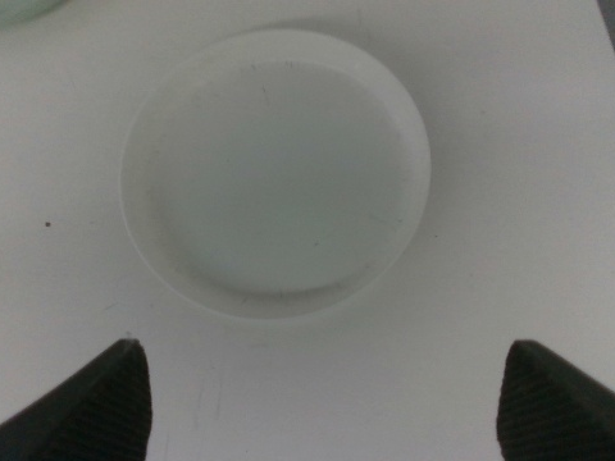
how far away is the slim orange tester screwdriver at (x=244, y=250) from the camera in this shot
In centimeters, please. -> This photo doesn't show any slim orange tester screwdriver.
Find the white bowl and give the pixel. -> (x=276, y=173)
